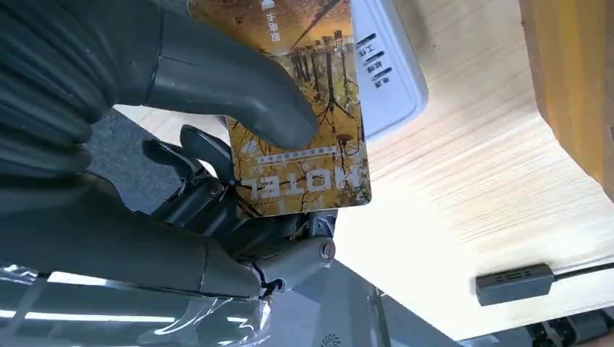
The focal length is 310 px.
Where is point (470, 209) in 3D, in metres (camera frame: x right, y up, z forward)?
(0.149, -0.031, 0.284)

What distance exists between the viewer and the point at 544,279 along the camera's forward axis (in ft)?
1.165

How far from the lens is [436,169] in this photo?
0.245 meters

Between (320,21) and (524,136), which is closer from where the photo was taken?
(320,21)

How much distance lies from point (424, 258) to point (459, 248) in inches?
1.48

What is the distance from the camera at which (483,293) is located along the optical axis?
1.217ft

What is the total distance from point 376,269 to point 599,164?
0.236 metres

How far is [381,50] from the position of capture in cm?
15.9

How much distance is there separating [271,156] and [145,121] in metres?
0.112

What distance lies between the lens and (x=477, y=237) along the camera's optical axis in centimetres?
32.0

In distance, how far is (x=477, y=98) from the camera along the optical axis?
0.652ft

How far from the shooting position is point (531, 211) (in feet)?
0.954

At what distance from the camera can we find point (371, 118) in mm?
181

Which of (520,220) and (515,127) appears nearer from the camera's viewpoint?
(515,127)

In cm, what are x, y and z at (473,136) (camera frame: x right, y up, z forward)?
(11.9, 2.8, 22.2)

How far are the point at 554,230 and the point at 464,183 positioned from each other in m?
0.145

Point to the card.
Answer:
[308, 156]

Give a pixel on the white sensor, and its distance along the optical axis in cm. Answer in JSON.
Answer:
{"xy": [391, 76], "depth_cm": 16.5}

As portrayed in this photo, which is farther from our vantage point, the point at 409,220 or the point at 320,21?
the point at 409,220
